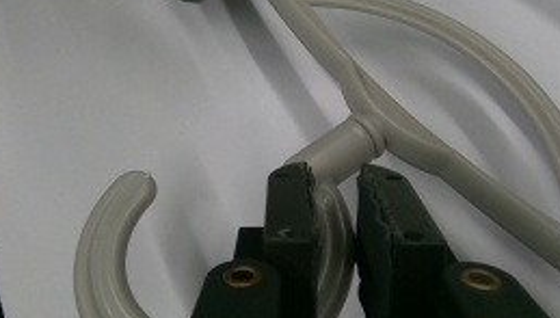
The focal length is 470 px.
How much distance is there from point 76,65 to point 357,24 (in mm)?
110

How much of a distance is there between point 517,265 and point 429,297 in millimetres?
55

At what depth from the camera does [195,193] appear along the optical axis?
154 millimetres

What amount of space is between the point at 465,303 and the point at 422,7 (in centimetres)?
12.9

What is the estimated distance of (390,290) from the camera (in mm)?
72

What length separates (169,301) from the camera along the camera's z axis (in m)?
0.140

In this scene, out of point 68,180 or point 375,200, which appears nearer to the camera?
point 375,200

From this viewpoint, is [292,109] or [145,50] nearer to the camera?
[292,109]

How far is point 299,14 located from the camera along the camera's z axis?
0.169 meters

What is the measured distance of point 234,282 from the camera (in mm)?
68

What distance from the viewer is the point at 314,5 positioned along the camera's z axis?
0.175 m

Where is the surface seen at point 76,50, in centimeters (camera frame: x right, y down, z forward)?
(-8.1, -4.3, 18.8)

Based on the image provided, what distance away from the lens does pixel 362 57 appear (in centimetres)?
16.8

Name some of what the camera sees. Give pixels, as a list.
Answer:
- hook (102, 256)
- hanger (481, 59)

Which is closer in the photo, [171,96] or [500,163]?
[500,163]

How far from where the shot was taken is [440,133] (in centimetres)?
15.2

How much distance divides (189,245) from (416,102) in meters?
0.088

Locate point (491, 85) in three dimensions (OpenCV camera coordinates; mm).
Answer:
(71, -25, 156)
